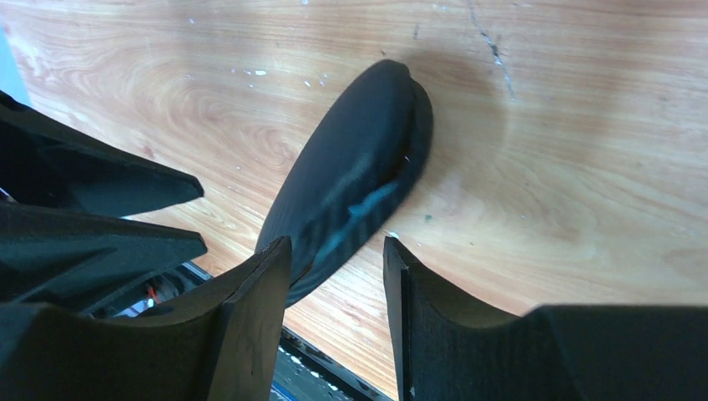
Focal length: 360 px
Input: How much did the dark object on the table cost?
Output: The photo can't tell.
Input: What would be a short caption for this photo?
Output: Gripper reaching toward a dark object on a table
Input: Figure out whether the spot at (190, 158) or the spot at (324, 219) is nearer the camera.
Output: The spot at (324, 219).
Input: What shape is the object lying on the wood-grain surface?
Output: It is an elongated oval with rounded ends.
